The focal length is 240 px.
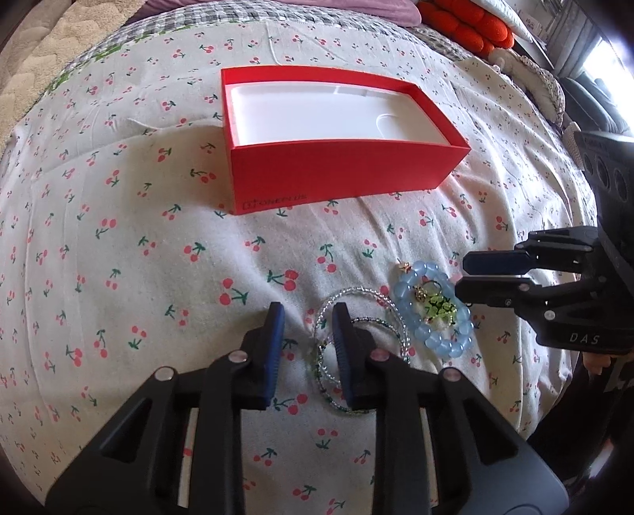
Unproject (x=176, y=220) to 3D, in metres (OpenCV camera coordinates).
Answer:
(-0.077, -0.017, 0.130)

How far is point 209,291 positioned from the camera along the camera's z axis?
0.121m

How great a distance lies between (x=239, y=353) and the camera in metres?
0.078

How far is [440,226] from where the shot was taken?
17.8cm

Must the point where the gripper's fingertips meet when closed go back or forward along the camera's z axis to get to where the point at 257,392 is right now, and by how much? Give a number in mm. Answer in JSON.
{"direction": "back", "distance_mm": 67}

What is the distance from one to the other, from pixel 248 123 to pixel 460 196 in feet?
0.641

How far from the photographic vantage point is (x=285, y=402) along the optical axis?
0.363 feet

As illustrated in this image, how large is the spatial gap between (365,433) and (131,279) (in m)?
0.162

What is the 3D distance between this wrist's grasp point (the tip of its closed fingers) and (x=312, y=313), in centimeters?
0.6

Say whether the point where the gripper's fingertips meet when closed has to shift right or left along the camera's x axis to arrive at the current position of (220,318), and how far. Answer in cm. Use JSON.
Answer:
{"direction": "left", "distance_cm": 4.5}

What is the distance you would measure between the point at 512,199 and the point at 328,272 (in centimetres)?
27.3

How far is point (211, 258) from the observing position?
0.416ft

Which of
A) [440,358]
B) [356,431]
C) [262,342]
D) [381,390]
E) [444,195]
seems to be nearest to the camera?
[381,390]

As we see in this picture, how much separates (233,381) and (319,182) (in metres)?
0.117

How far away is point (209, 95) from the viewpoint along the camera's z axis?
17.8cm

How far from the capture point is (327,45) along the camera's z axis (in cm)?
25.6

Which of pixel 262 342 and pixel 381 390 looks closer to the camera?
pixel 381 390

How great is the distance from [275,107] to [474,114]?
14.26 inches

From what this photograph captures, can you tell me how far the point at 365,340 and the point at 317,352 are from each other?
0.043 metres

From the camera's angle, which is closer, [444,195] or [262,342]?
[262,342]

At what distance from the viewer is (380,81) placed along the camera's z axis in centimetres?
17.2

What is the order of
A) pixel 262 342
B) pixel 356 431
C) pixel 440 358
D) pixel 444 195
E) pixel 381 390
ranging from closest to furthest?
pixel 381 390, pixel 262 342, pixel 356 431, pixel 440 358, pixel 444 195

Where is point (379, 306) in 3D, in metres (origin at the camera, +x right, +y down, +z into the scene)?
(0.045, 0.035, 0.143)

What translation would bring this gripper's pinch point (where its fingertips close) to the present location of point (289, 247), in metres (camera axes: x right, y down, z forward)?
(-0.010, -0.036, 0.016)

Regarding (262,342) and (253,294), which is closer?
(262,342)

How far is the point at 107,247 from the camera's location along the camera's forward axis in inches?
4.62

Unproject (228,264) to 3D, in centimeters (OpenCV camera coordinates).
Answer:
(-4.3, 0.8, 12.8)
